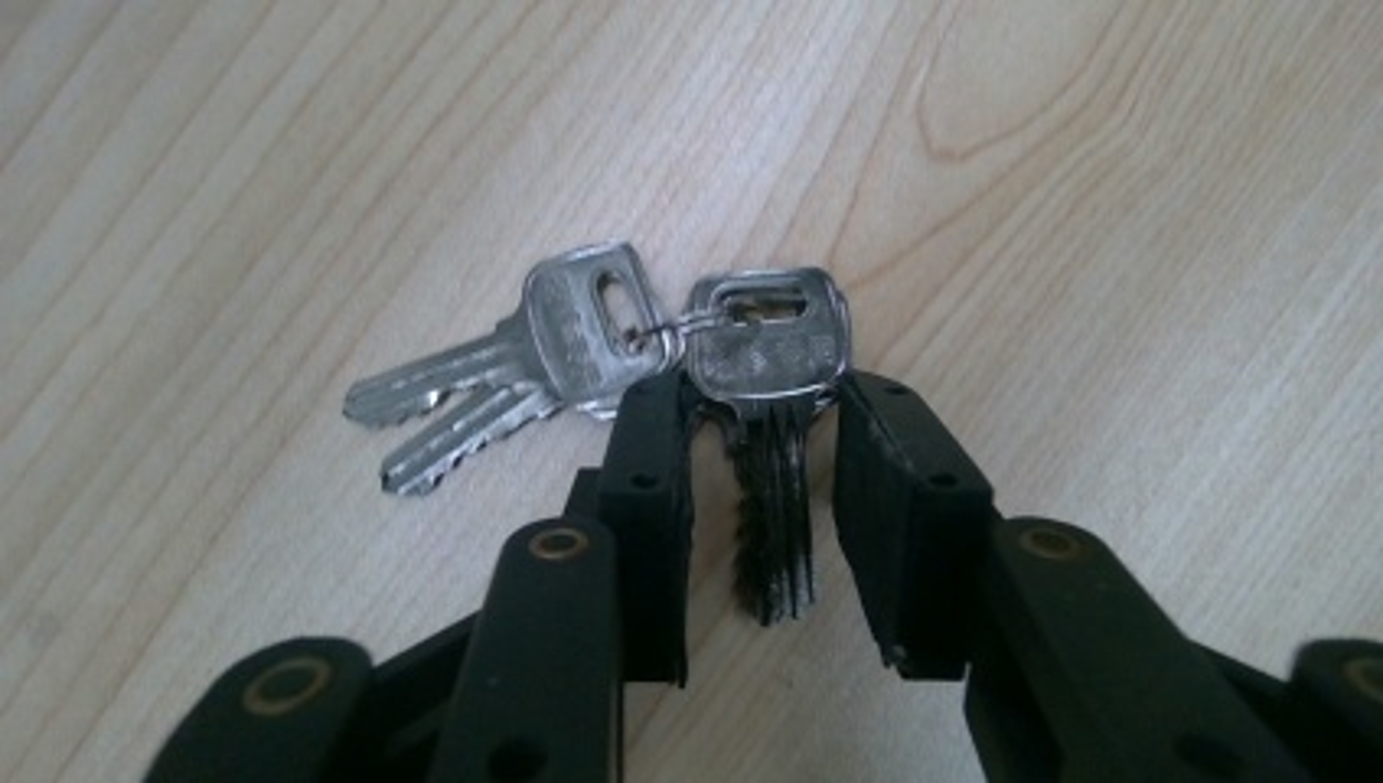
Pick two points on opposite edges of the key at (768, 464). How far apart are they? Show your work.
Actual size ≈ 5.4 cm
Edges: (768, 272), (768, 621)
Size in pixels = 621 - 272 = 349 px
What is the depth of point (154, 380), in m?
0.111
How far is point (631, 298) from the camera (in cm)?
11.2
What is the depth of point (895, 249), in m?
0.113
